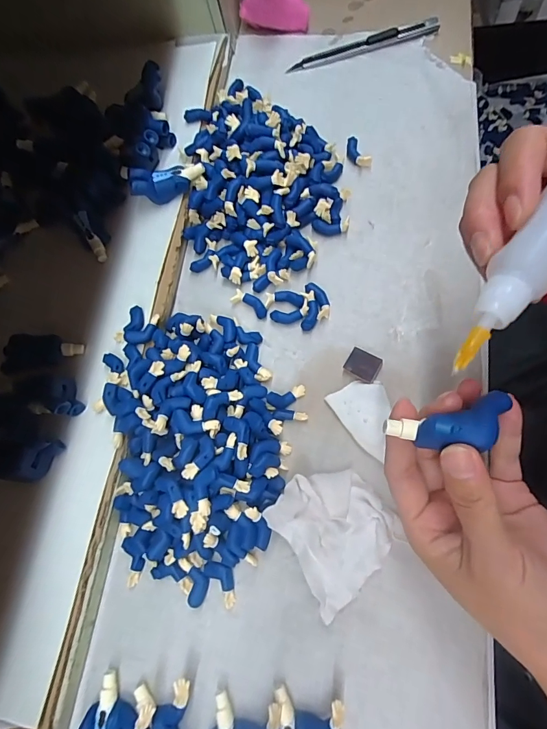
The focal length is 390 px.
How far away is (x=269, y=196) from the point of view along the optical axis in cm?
29.6

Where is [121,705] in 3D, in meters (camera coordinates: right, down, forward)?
(-0.087, 0.195, 0.226)

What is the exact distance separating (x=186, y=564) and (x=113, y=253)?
233mm

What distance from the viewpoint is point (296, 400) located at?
0.27 meters

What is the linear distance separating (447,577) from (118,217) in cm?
33.2

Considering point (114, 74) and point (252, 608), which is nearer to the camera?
point (252, 608)

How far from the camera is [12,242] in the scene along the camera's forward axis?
0.32m

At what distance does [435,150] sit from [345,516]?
29.1cm

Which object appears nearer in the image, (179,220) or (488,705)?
(488,705)

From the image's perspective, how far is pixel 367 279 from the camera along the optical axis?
0.950ft

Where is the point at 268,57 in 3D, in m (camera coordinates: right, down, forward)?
(-0.004, -0.294, 0.379)

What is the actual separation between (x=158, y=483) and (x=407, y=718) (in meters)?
0.19

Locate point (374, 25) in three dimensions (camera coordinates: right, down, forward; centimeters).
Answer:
(9.6, -32.2, 37.3)

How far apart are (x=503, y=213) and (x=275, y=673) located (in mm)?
260

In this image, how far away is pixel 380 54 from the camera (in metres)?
0.35

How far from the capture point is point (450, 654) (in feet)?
0.69

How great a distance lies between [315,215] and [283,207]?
25 mm

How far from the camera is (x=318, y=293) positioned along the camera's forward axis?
285 mm

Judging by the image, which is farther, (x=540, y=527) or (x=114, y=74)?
(x=114, y=74)

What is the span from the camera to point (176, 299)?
309 mm

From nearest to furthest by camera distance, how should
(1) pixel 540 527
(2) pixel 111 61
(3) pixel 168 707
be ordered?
(1) pixel 540 527 < (3) pixel 168 707 < (2) pixel 111 61

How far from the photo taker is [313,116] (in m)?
0.33

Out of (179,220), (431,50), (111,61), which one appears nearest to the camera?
(179,220)
